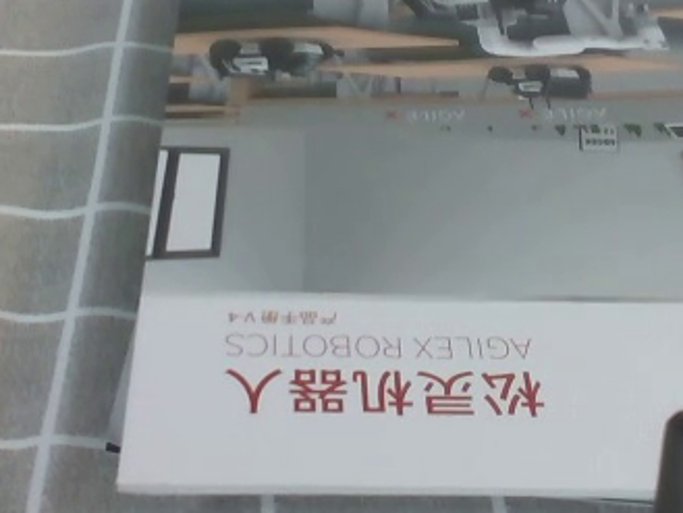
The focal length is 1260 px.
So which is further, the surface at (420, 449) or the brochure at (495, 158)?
The brochure at (495, 158).

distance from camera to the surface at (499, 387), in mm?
263 millimeters.

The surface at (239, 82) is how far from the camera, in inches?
13.5 inches.

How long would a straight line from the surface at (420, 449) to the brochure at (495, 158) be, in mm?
94 millimeters.

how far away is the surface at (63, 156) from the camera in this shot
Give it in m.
0.352 meters.

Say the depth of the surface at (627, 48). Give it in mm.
356 millimeters.

